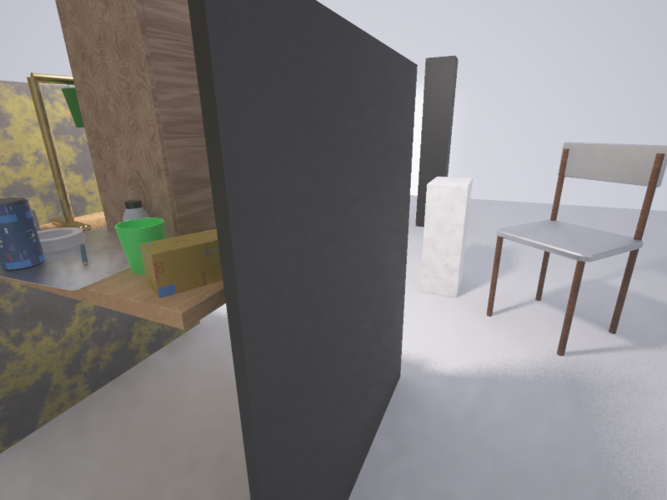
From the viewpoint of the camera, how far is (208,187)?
2.426 ft

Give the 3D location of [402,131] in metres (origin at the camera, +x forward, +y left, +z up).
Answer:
(1.002, -0.191, 0.330)

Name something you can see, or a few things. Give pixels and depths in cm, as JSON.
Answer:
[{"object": "can", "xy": [18, 236], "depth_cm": 63.2}, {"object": "cup", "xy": [138, 237], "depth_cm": 59.4}, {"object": "box", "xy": [182, 262], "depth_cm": 54.3}]

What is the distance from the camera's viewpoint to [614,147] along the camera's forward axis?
157.5cm

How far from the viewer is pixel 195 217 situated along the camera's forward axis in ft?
2.391

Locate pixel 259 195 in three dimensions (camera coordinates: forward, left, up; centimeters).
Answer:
(43.8, 9.0, 6.6)

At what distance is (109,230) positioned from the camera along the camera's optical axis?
0.883 meters

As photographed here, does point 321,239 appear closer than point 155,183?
Yes

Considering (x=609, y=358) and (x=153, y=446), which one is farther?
(x=609, y=358)

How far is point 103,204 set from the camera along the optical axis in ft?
2.828

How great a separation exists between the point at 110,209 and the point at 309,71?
616 millimetres

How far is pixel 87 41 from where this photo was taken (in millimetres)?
701

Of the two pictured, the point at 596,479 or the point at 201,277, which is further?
the point at 596,479

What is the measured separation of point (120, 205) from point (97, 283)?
0.286 m

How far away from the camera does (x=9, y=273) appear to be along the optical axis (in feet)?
2.077

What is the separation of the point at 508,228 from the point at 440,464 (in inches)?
44.63

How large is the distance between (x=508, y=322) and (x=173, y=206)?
5.527 feet

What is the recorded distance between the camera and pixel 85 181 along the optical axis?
4.090 ft
